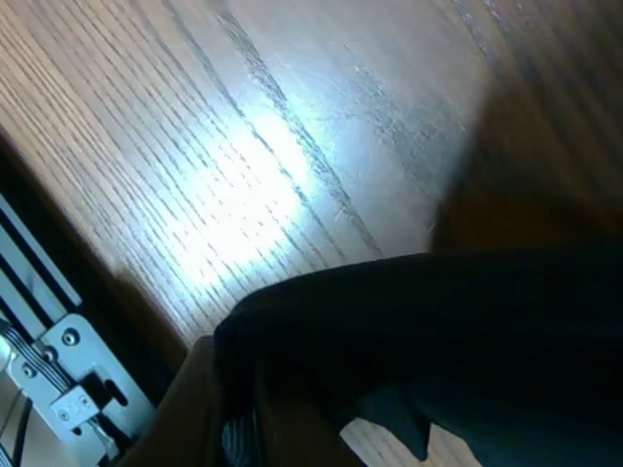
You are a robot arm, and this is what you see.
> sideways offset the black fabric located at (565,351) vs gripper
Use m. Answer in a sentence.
The left-right offset of the black fabric located at (565,351) with respect to the end effector is 0.12 m right.
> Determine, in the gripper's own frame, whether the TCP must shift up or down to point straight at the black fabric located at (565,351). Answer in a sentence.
For pointing at the black fabric located at (565,351), the required vertical shift in the gripper's own frame is down.
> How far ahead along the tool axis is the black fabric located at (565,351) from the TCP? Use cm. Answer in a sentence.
Only counting the approach direction, the black fabric located at (565,351) is forward of the fingertip plane by 7 cm.
